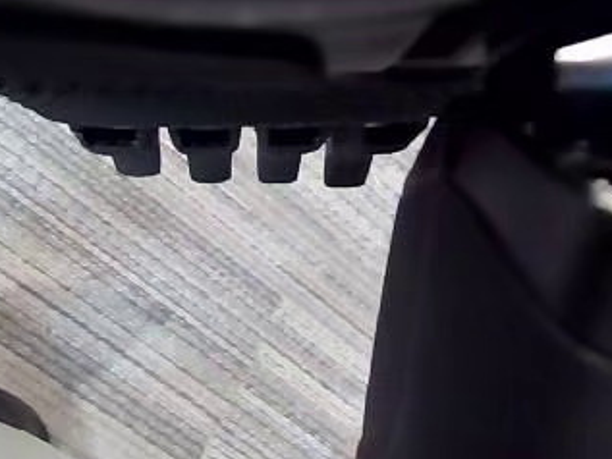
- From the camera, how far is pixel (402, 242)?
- Roughly 7.0 centimetres.
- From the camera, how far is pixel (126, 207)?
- Roughly 39.7 centimetres.
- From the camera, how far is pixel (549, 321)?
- Roughly 4.8 centimetres.
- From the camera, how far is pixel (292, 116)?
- Roughly 7.1 centimetres.
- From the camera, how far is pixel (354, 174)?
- Roughly 10.8 centimetres.
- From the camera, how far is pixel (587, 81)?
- Roughly 5.3 centimetres.
